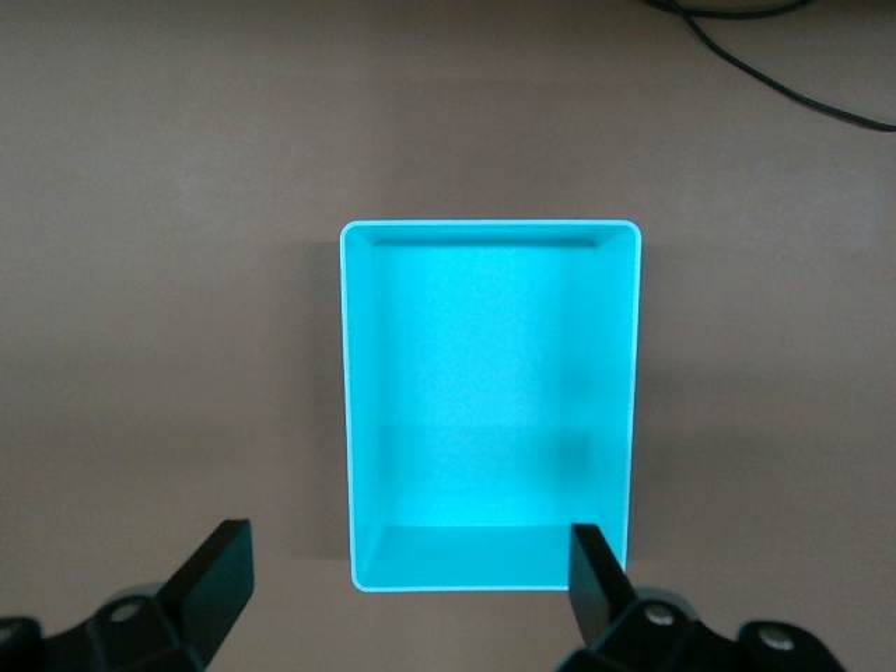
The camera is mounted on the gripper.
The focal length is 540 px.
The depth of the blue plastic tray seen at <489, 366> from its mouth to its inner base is 84 mm.
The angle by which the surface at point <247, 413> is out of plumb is 90 degrees.
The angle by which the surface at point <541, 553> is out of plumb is 6 degrees.
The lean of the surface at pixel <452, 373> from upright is 90 degrees.
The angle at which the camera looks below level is 83 degrees.
